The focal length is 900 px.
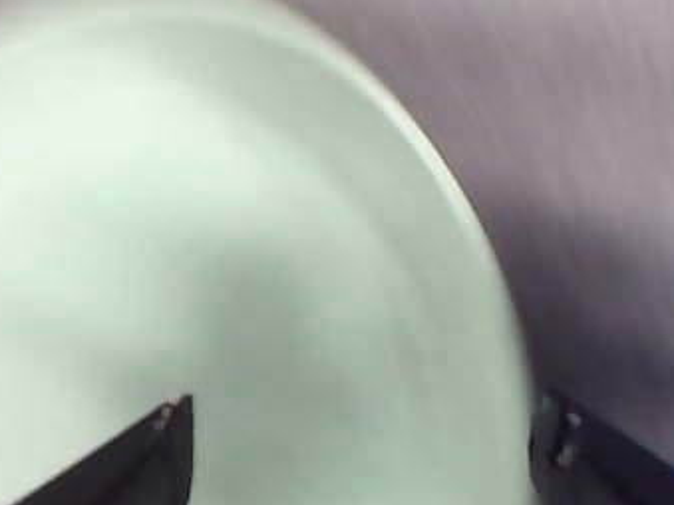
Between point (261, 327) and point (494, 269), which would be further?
point (261, 327)

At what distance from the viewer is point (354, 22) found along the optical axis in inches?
8.38

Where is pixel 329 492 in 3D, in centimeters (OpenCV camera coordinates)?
(-0.2, 5.2, 19.8)

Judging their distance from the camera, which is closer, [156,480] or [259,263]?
[156,480]

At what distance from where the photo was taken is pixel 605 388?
183mm

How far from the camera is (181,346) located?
8.51 inches

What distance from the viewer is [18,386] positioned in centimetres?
23.4

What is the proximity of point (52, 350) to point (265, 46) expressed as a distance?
0.10m

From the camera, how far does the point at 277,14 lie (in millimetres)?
222

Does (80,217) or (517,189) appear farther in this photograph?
(80,217)

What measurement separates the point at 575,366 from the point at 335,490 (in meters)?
0.06

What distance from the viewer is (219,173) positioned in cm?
21.5

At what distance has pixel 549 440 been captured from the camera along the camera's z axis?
0.12 metres

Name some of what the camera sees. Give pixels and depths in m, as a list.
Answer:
- plate (134,356): 0.221 m

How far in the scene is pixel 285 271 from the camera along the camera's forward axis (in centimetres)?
20.7

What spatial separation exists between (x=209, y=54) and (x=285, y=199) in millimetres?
37

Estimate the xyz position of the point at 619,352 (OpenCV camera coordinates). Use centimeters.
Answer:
(5.8, 2.1, 18.3)

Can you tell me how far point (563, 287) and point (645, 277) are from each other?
16 mm
